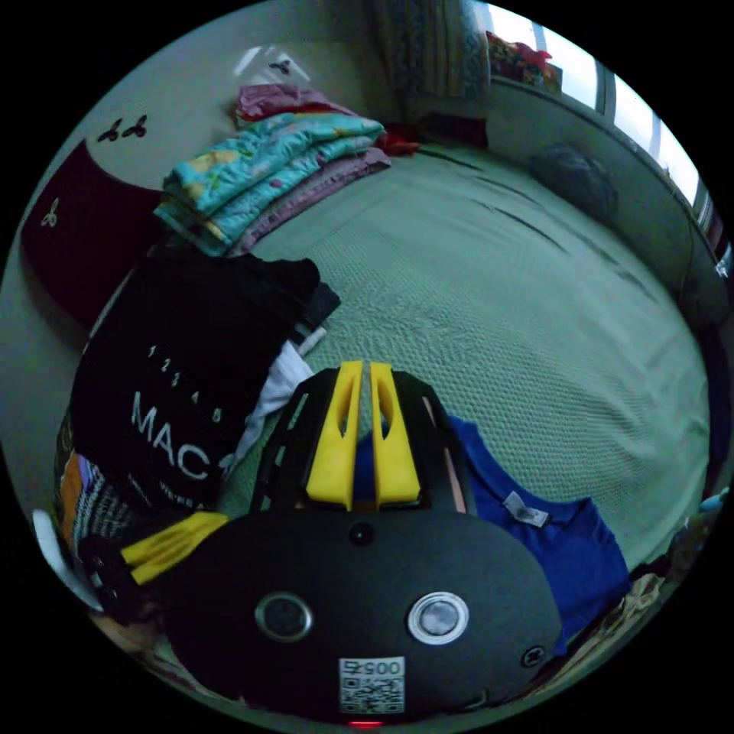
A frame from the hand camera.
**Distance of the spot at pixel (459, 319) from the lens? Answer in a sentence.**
From the viewpoint of this photo, the spot at pixel (459, 319) is 23.9 centimetres away.

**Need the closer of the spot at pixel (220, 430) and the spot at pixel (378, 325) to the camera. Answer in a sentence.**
The nearer to the camera, of the spot at pixel (220, 430) and the spot at pixel (378, 325), is the spot at pixel (220, 430).

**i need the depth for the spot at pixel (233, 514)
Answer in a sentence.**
Measured from the camera, the spot at pixel (233, 514) is 18.0 centimetres away.

